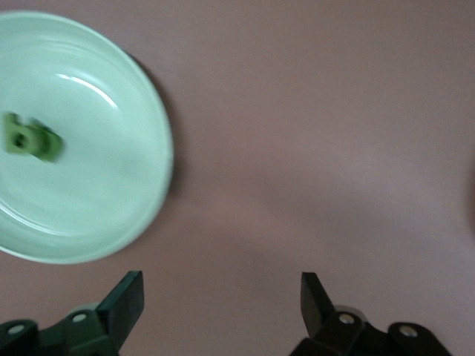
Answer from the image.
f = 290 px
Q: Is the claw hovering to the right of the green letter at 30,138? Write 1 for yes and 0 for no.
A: 1
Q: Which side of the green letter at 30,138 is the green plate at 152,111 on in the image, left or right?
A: Right
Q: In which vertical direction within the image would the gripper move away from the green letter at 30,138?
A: Down
